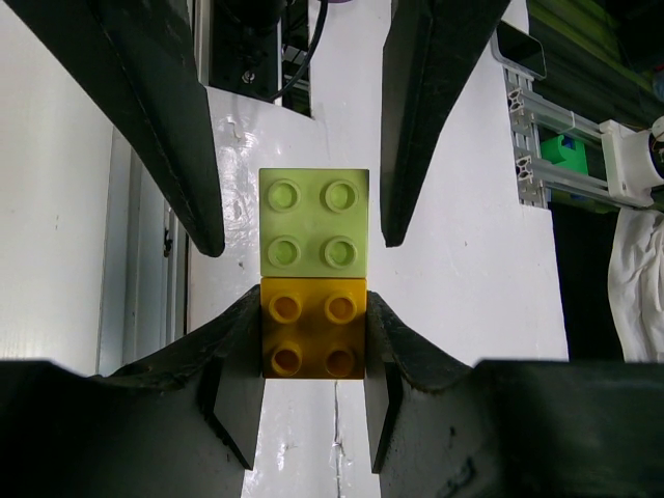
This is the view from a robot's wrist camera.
Give the depth of the spot at column 561, row 181 relative to the camera. (Unit: centimeters) Round it.
70
Find the distance between the spot at column 282, row 160 and the camera. (Unit: centimeters) Round it.
42
Which one's nearer, the spot at column 482, row 378 or the spot at column 128, row 118?
spot at column 482, row 378
What's the camera's distance to the spot at column 546, row 472 (centimeters)? Round it.
3
Pick the farther one: the spot at column 89, row 363 or the spot at column 563, row 202.
spot at column 563, row 202
Find the distance between the spot at column 563, row 202 and the spot at column 128, row 118. (Unit: centimeters) Round it.
92
Let me check the distance from the spot at column 546, row 472 to the spot at column 282, row 160. (Unit: centimeters) Round it.
42
